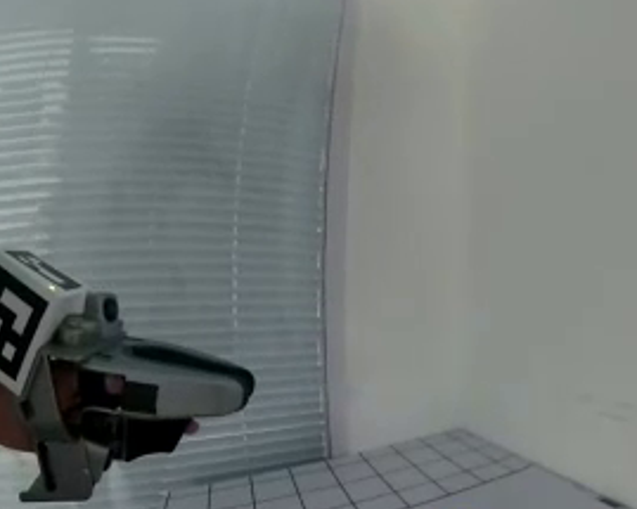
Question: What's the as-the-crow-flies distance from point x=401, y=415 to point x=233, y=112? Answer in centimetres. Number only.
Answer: 62.8

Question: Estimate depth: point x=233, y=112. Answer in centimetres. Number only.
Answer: 67.4

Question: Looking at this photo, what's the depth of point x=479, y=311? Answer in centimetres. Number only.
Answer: 64.7

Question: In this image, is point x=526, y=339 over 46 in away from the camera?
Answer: No.

